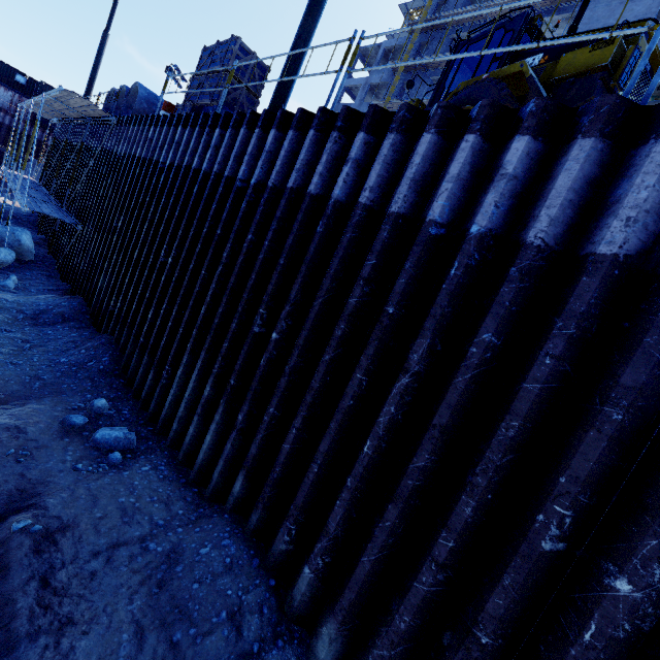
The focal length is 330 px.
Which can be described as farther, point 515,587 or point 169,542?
point 169,542

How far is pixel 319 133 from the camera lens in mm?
4836

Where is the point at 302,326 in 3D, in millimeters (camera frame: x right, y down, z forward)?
(-373, -49, 4500)

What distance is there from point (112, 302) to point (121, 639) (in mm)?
7937

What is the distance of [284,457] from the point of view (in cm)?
414

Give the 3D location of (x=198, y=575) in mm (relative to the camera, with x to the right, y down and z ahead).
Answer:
(-1479, 2767, 3713)

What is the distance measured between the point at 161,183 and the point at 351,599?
911 centimetres

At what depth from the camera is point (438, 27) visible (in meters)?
32.2

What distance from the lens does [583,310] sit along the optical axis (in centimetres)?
250

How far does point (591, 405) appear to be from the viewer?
2424mm

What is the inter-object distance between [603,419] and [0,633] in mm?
5245

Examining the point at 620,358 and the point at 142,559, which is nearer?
the point at 620,358

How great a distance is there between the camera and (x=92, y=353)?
7918 mm

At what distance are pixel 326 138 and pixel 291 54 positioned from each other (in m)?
3.58

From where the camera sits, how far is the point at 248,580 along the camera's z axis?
379cm

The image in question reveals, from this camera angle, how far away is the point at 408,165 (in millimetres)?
3713

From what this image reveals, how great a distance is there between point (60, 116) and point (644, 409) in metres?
25.6

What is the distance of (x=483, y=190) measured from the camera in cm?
323

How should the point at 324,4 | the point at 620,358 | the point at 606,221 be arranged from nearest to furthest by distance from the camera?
the point at 620,358 → the point at 606,221 → the point at 324,4

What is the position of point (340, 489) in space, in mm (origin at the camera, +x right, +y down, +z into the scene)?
(118, 1742, 3607)

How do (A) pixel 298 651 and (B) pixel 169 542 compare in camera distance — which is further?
(B) pixel 169 542

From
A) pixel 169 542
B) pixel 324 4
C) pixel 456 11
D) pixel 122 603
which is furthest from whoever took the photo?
pixel 456 11

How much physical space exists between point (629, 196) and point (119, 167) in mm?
12936
